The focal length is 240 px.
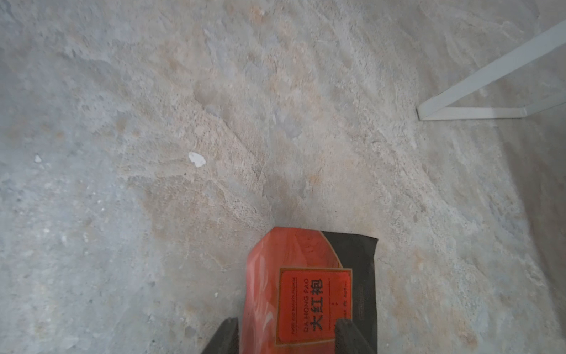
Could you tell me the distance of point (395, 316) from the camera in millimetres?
157

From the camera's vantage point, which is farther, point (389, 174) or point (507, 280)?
point (507, 280)

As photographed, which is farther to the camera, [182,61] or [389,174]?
[389,174]

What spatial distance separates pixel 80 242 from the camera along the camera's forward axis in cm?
10.6

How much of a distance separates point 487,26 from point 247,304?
0.45 metres

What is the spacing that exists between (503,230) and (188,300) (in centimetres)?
28.8

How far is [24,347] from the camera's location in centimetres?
9.0

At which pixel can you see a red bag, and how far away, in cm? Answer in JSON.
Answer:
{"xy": [299, 295], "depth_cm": 11.2}

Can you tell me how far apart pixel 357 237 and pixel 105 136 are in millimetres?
151

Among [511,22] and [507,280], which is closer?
[507,280]

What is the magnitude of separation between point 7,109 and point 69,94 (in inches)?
0.93

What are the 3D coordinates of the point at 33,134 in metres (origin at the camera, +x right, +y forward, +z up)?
(-0.113, 0.111, 0.018)

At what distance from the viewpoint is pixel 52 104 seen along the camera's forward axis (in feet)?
0.39

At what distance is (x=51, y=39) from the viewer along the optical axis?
12.5 cm

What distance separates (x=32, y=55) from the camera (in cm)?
12.0

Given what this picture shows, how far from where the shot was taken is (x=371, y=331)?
14.2 cm

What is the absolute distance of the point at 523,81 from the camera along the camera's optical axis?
0.34m

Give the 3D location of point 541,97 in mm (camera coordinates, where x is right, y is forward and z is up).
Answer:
(371, 347, 106)
